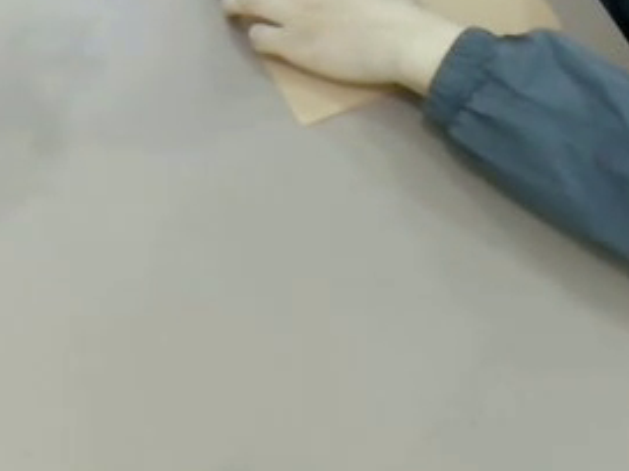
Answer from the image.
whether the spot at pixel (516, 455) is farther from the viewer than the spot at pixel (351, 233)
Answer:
No
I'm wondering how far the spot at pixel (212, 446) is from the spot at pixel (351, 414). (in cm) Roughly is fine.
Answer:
Roughly 8 cm
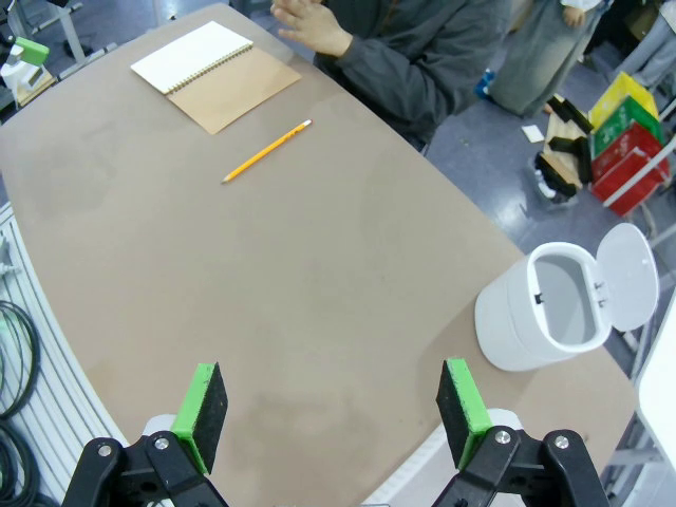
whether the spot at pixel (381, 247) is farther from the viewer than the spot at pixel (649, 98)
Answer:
No
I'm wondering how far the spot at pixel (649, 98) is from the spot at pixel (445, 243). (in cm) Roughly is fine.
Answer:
Roughly 242 cm
